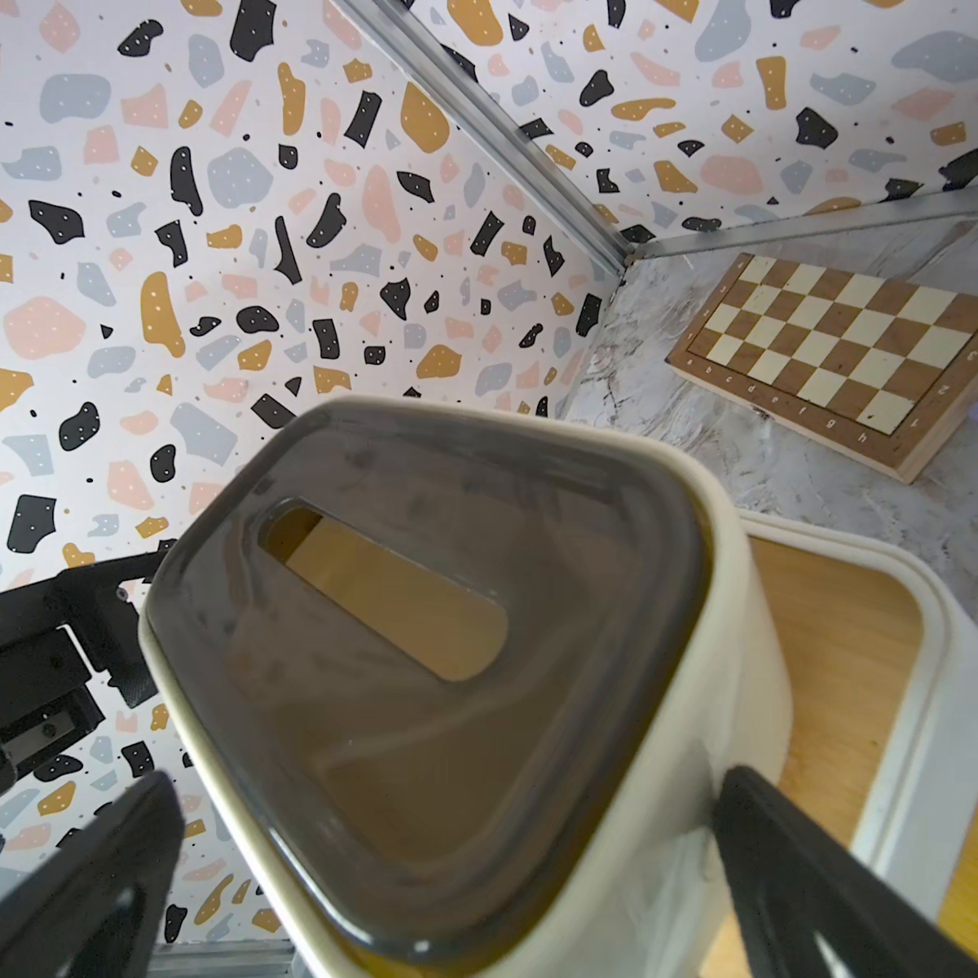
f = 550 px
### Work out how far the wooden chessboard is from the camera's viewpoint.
41.4 centimeters

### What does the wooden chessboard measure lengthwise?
23.5 centimeters

